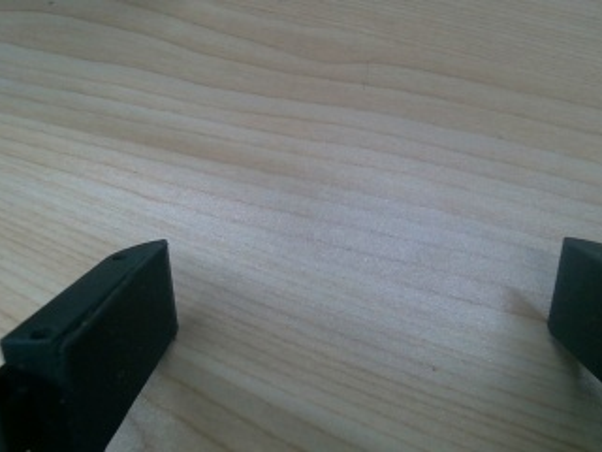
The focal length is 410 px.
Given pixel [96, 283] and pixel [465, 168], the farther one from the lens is pixel [465, 168].
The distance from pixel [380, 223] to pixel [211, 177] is 4.5 centimetres.
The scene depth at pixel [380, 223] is 9.9 centimetres.
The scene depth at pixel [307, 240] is 9.8 centimetres.
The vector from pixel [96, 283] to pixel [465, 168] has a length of 8.9 centimetres.
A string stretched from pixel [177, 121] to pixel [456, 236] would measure 8.2 centimetres.
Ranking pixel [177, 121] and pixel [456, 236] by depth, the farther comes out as pixel [177, 121].
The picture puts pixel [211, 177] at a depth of 10.8 centimetres.
